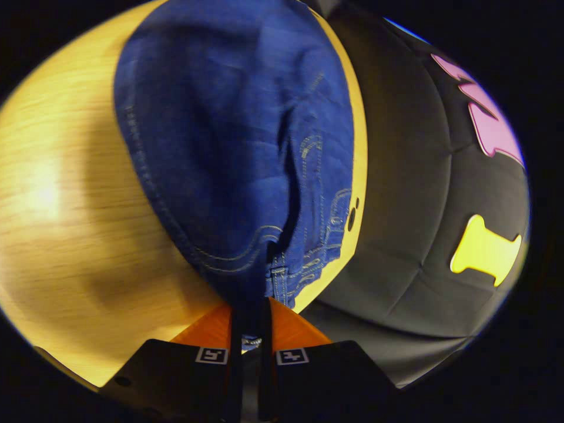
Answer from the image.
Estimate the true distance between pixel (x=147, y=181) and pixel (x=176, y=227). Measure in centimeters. 3.0cm
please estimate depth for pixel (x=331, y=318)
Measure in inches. 21.3in
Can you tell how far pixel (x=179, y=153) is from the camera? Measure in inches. 2.9in
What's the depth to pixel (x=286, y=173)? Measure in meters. 0.133m
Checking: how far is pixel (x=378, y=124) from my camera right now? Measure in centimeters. 42.7cm
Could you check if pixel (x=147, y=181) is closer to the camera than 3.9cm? No
